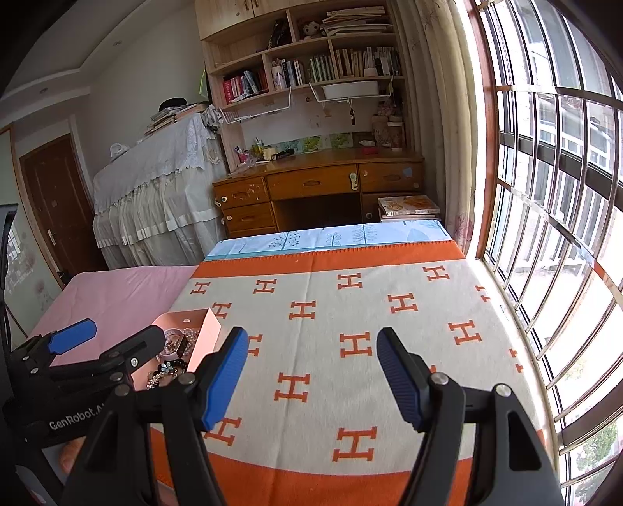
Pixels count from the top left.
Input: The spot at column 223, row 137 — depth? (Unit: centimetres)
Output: 132.0
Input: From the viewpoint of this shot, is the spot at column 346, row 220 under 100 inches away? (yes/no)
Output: yes
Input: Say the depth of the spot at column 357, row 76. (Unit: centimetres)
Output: 105.8
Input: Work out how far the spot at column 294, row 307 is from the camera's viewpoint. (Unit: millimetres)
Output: 421
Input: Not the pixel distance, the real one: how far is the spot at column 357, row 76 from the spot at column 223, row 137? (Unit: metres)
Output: 0.935
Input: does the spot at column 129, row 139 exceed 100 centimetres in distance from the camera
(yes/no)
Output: yes
